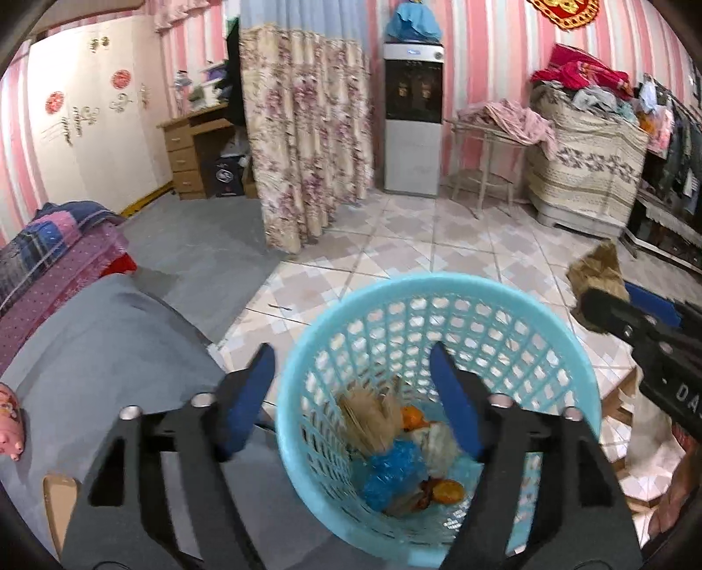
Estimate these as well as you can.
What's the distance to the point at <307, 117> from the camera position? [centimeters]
91

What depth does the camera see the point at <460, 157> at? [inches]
66

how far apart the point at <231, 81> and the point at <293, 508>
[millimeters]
1777

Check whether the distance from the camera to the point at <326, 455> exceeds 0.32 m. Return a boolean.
False

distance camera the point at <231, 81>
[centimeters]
115

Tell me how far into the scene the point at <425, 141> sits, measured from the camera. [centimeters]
145

